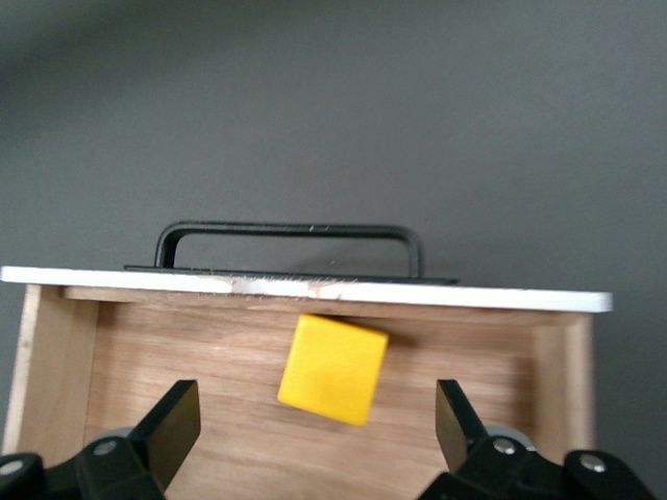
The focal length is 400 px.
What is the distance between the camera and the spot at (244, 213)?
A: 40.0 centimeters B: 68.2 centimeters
A
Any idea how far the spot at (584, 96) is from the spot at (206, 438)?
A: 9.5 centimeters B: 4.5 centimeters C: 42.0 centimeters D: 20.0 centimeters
C
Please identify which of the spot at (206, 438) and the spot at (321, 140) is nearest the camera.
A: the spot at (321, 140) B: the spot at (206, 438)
B
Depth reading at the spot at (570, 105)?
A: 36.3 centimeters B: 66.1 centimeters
A
